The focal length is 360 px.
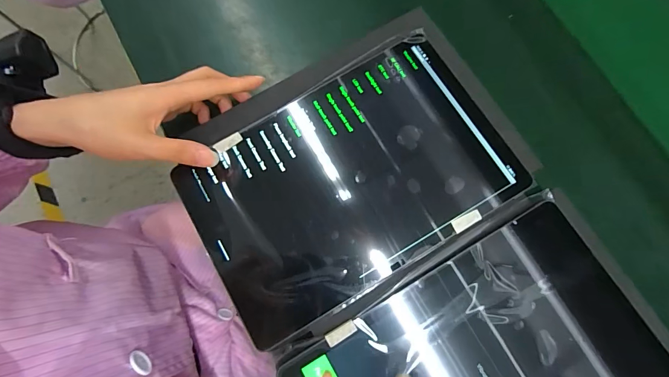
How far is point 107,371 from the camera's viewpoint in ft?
0.745

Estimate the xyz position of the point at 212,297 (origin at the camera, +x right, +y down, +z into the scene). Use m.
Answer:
(-0.147, 0.131, 0.429)

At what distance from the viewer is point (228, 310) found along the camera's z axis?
0.427m

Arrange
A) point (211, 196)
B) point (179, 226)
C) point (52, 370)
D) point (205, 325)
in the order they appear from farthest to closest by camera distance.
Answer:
point (179, 226) → point (205, 325) → point (211, 196) → point (52, 370)

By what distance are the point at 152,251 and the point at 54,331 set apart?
149mm

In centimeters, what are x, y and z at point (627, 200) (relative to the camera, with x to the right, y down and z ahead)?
(26.1, 1.1, 31.9)

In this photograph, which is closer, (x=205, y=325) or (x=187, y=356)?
(x=187, y=356)

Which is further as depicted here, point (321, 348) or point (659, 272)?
point (659, 272)

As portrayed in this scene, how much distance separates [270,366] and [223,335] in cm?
8.1

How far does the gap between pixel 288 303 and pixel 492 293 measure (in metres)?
0.154

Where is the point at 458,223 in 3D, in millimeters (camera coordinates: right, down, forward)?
(97, 28, 280)

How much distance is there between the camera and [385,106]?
1.005ft

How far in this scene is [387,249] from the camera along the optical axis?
279mm

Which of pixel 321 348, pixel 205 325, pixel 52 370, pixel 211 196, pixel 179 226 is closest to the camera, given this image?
pixel 52 370

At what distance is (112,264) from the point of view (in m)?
0.285

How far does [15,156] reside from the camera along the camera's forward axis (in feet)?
0.910

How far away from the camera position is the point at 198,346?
0.382 meters

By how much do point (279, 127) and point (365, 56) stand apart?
10.0 cm

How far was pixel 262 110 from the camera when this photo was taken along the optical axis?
1.023 ft

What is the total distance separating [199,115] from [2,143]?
0.472 feet

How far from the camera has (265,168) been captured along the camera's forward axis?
298 mm

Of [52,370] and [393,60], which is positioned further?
[393,60]

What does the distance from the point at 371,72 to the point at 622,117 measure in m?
0.239
